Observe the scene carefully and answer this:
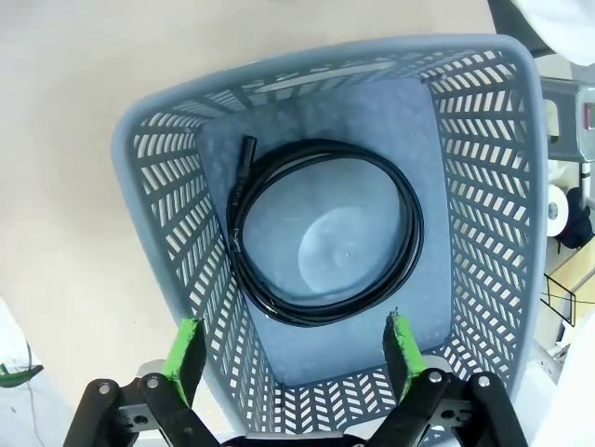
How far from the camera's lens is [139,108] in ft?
0.422

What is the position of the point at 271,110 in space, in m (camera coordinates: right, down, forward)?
(-0.020, -0.093, 0.250)

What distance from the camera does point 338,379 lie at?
0.336 meters

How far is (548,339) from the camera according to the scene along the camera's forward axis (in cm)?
151.9

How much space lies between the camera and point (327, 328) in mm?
319

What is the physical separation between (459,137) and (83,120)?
312mm

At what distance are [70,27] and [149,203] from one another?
0.218 metres

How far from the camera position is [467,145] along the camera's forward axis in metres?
0.227

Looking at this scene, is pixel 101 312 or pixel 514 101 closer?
pixel 514 101

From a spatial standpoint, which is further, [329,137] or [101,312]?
[101,312]

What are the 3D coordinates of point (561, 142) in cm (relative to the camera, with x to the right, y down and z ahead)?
(89.3, -29.6, 85.8)

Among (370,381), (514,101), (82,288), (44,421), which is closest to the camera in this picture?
(514,101)

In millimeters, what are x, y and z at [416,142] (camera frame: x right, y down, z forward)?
(101, -75, 266)

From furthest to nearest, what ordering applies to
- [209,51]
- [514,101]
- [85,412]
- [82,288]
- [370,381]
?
[370,381] > [82,288] > [209,51] > [514,101] > [85,412]

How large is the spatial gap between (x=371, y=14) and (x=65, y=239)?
342 millimetres

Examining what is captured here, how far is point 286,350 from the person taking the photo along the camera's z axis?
32.4 centimetres

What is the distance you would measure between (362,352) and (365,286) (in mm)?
80

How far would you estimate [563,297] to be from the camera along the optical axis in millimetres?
1252

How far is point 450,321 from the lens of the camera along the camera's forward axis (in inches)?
13.09

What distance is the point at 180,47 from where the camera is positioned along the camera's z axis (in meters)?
0.230

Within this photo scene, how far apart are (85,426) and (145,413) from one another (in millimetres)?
21

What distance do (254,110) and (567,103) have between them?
1075 millimetres
